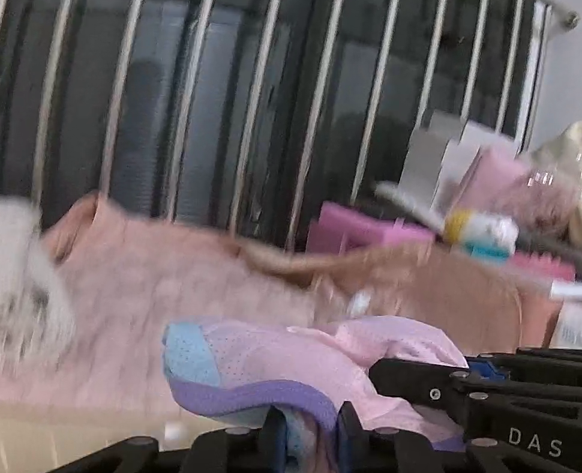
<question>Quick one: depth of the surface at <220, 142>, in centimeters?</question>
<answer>around 91.6 centimeters</answer>
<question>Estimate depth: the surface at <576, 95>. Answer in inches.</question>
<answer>around 41.0 inches</answer>
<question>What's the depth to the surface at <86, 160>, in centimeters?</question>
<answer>around 79.4 centimeters</answer>
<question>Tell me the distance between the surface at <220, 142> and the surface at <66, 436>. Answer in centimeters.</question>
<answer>around 70.4 centimeters</answer>
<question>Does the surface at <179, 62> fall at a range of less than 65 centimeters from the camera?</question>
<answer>no</answer>
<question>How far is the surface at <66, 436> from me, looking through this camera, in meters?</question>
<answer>around 0.308 meters</answer>
